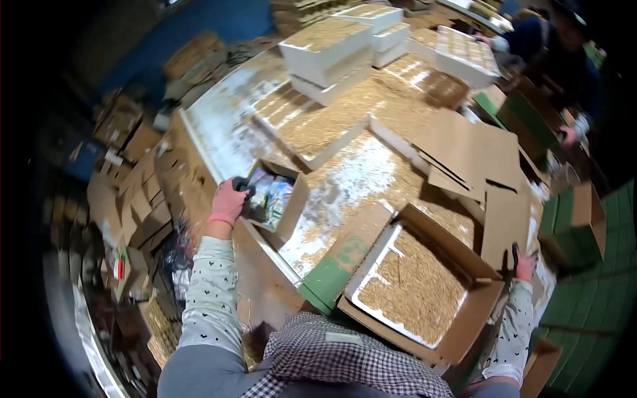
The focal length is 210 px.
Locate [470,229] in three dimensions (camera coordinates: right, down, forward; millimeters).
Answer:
(414, 79, 547)

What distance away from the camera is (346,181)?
61.6 centimetres

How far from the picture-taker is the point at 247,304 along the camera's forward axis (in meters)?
1.313

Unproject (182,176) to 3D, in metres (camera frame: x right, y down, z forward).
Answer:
(-1.602, -0.289, 1.631)

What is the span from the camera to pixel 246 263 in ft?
4.673

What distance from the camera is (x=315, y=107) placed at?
0.632m

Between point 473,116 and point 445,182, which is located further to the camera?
point 473,116

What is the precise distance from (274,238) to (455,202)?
564mm

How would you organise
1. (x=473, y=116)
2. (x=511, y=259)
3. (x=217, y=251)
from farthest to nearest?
1. (x=473, y=116)
2. (x=511, y=259)
3. (x=217, y=251)

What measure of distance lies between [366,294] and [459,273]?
22.0cm

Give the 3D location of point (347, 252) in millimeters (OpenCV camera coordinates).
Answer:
(20, 115, 483)

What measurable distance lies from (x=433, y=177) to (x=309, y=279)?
16.64 inches

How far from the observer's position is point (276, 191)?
0.556 m

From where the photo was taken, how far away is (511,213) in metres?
0.456

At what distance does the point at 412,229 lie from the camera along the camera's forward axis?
1.238ft

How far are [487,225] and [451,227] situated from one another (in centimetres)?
11.7

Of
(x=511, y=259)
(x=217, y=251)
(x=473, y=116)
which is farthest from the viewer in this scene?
(x=473, y=116)

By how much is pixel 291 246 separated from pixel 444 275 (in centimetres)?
40.7

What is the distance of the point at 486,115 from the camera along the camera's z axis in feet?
2.240

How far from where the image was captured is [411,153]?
0.579 meters

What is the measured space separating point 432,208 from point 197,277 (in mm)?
615

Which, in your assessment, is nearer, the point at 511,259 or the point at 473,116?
the point at 511,259
